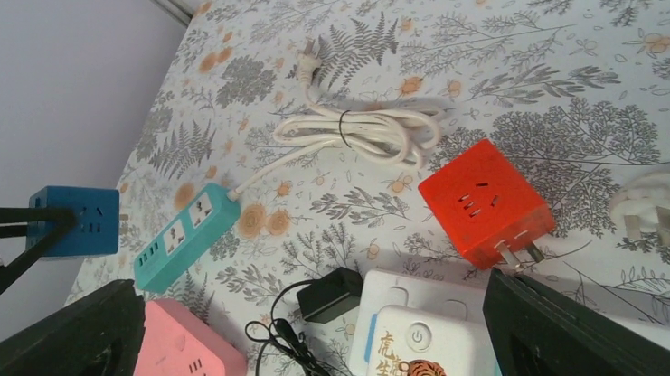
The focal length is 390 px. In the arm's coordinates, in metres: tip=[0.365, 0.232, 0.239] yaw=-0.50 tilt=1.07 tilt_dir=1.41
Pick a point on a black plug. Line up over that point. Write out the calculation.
Black plug: pixel (329, 296)
Spot straight below the gripper: (470, 346)
Error right in the image ≈ -0.115 m
Error up in the image ≈ 0.046 m
Image right, in the arm's axes = (cos(yaw), sin(yaw)) = (cos(-0.50), sin(-0.50)) = (0.878, -0.479)
Image up, in the arm's axes = (-sin(yaw), cos(yaw)) = (0.479, 0.878)
Move = error right · image right + error up · image up = -0.115 · (0.878, -0.479) + 0.046 · (0.479, 0.878) = (-0.079, 0.095) m
New position = tip + move = (0.365, 0.232) + (-0.079, 0.095) = (0.286, 0.327) m
Distance to move = √((-0.079)² + 0.095²) = 0.124 m
Lined up to begin with (within 0.02 m)? 0.124 ≥ 0.02, so no
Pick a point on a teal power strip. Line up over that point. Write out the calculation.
Teal power strip: pixel (206, 218)
Spot straight below the gripper: (470, 346)
Error right in the image ≈ -0.281 m
Error up in the image ≈ 0.151 m
Image right, in the arm's axes = (cos(yaw), sin(yaw)) = (cos(-0.50), sin(-0.50)) = (0.878, -0.479)
Image up, in the arm's axes = (-sin(yaw), cos(yaw)) = (0.479, 0.878)
Move = error right · image right + error up · image up = -0.281 · (0.878, -0.479) + 0.151 · (0.479, 0.878) = (-0.174, 0.267) m
New position = tip + move = (0.365, 0.232) + (-0.174, 0.267) = (0.191, 0.499) m
Distance to move = √((-0.174)² + 0.267²) = 0.319 m
Lined up to begin with (within 0.02 m)? 0.319 ≥ 0.02, so no
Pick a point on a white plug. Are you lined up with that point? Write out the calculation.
White plug: pixel (648, 211)
Spot straight below the gripper: (470, 346)
Error right in the image ≈ 0.100 m
Error up in the image ≈ 0.071 m
Image right, in the arm's axes = (cos(yaw), sin(yaw)) = (cos(-0.50), sin(-0.50)) = (0.878, -0.479)
Image up, in the arm's axes = (-sin(yaw), cos(yaw)) = (0.479, 0.878)
Move = error right · image right + error up · image up = 0.100 · (0.878, -0.479) + 0.071 · (0.479, 0.878) = (0.122, 0.014) m
New position = tip + move = (0.365, 0.232) + (0.122, 0.014) = (0.487, 0.246) m
Distance to move = √(0.122² + 0.014²) = 0.123 m
Lined up (within 0.02 m)? 0.123 ≥ 0.02, so no
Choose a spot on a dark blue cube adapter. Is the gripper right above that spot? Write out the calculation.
Dark blue cube adapter: pixel (89, 239)
Spot straight below the gripper: (470, 346)
Error right in the image ≈ -0.284 m
Error up in the image ≈ 0.091 m
Image right, in the arm's axes = (cos(yaw), sin(yaw)) = (cos(-0.50), sin(-0.50)) = (0.878, -0.479)
Image up, in the arm's axes = (-sin(yaw), cos(yaw)) = (0.479, 0.878)
Move = error right · image right + error up · image up = -0.284 · (0.878, -0.479) + 0.091 · (0.479, 0.878) = (-0.206, 0.216) m
New position = tip + move = (0.365, 0.232) + (-0.206, 0.216) = (0.159, 0.448) m
Distance to move = √((-0.206)² + 0.216²) = 0.298 m
Lined up (within 0.02 m)? 0.298 ≥ 0.02, so no
